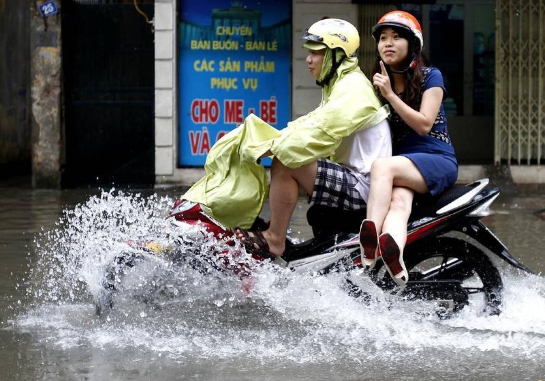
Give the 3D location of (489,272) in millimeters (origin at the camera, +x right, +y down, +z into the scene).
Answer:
(1178, 444, 5184)

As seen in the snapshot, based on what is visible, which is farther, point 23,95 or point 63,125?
point 23,95

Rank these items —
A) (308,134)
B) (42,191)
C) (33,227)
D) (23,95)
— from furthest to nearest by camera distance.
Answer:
(23,95)
(42,191)
(33,227)
(308,134)

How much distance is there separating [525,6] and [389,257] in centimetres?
765

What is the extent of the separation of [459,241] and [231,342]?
4.41 feet

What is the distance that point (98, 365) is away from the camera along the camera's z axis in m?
4.45

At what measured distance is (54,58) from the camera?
454 inches

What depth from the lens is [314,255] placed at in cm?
506

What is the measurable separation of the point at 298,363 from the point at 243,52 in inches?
299

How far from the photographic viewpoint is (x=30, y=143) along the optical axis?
14.4 m

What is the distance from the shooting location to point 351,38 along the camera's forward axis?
5055mm

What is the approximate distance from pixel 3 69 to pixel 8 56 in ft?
0.65

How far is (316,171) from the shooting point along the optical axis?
493 cm

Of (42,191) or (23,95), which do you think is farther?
(23,95)

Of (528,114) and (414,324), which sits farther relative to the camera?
(528,114)

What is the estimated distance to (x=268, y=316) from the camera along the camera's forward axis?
5.34m

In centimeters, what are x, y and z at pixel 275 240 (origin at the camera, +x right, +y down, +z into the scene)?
(2, 27, 507)

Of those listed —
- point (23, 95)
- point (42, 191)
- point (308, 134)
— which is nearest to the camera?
point (308, 134)

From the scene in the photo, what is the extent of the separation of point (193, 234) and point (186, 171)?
6694 millimetres

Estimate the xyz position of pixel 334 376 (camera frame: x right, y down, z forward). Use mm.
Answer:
(276, 831, 4273)

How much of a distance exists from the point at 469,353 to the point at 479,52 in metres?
9.78

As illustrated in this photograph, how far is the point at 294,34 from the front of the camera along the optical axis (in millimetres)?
11484

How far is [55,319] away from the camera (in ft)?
17.4
